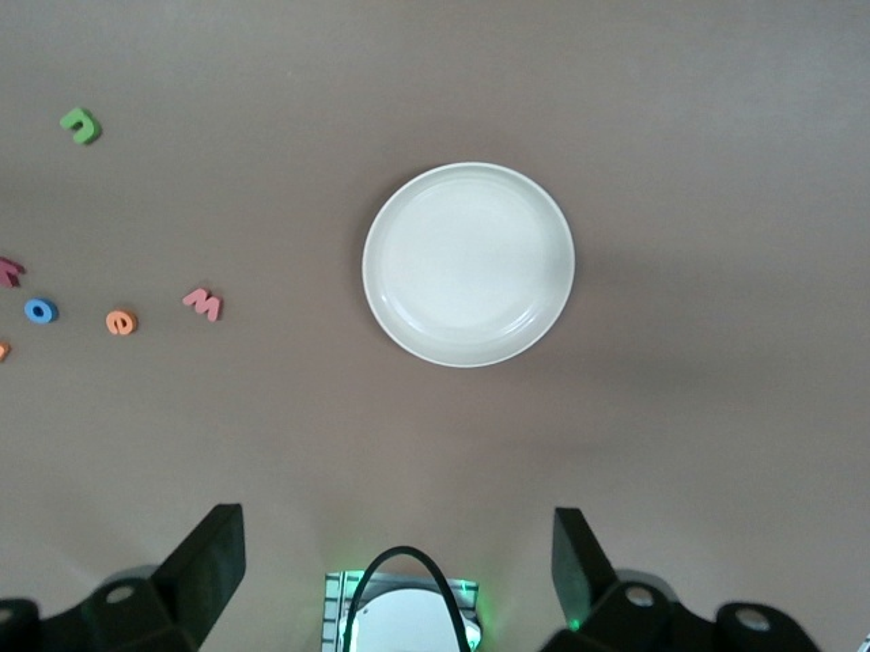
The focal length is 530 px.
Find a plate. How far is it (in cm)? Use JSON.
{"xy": [469, 247], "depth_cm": 50.5}
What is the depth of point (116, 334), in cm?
53.4
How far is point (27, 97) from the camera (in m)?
0.447
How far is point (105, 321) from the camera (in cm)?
52.7
